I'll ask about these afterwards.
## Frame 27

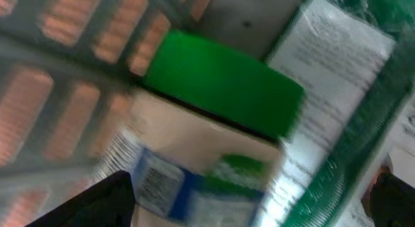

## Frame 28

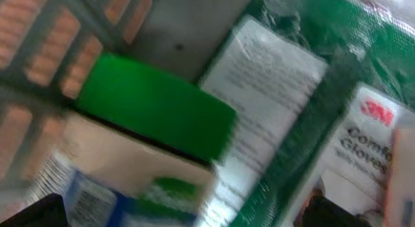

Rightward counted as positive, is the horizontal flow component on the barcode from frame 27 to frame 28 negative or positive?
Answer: Negative
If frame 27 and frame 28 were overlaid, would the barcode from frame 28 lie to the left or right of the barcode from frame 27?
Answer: Left
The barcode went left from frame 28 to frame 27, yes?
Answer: No
